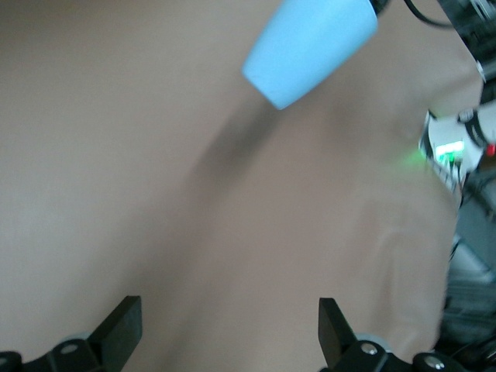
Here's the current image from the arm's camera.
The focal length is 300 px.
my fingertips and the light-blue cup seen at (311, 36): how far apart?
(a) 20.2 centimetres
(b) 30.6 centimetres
a

